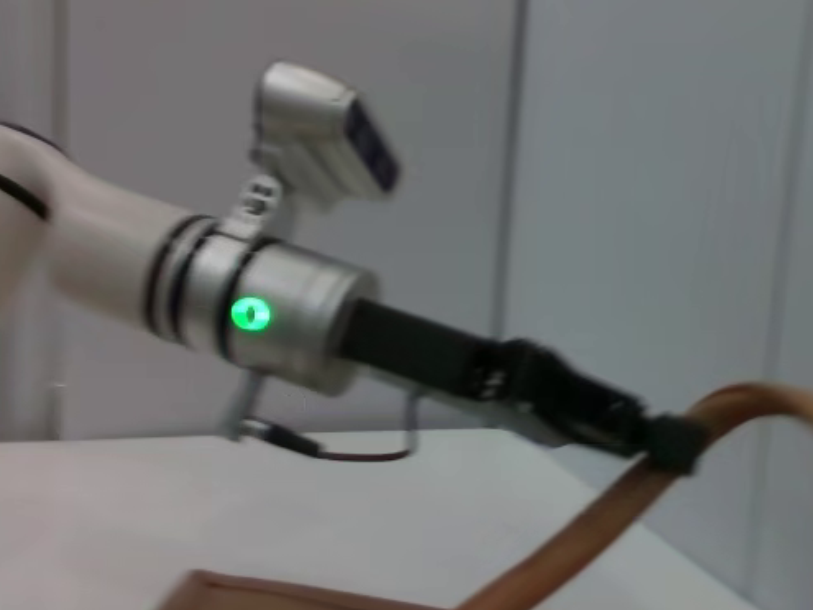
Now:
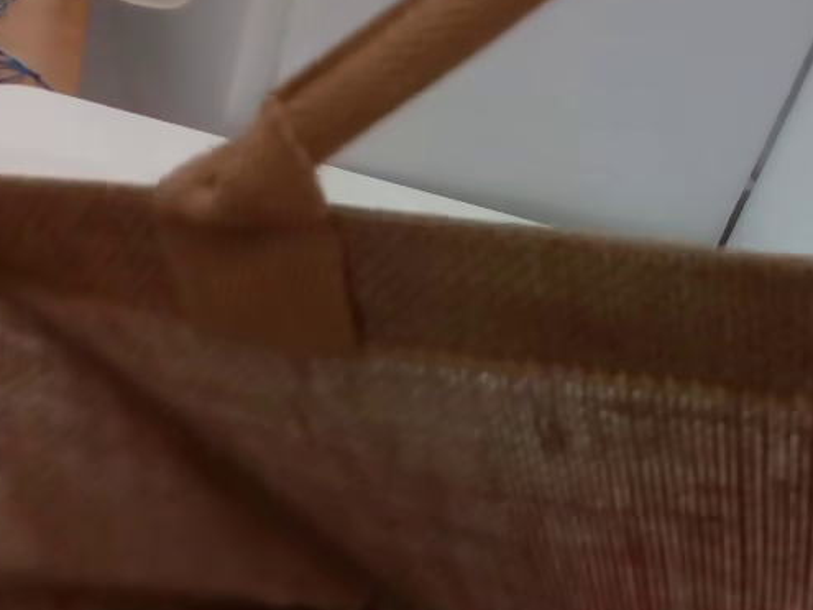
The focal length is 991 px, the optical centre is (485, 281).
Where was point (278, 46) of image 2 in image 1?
[26, 340]
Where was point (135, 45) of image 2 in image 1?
out of view
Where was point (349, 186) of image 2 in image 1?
[123, 444]
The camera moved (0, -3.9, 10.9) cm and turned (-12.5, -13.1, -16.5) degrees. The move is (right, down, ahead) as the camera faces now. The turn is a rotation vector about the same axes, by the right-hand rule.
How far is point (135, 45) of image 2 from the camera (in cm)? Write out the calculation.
Match in image 1: out of view, so can't triangulate
Depth by eye ≈ 90.2 cm
